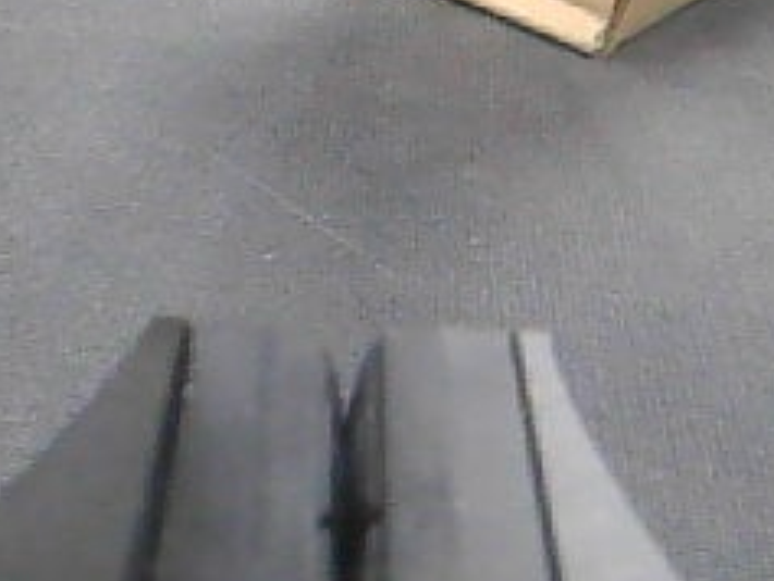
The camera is 8.6 inches above the floor.
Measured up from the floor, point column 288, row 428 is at 5.9 inches.
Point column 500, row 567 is 6.1 inches above the floor.
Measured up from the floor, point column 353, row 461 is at 6.0 inches.
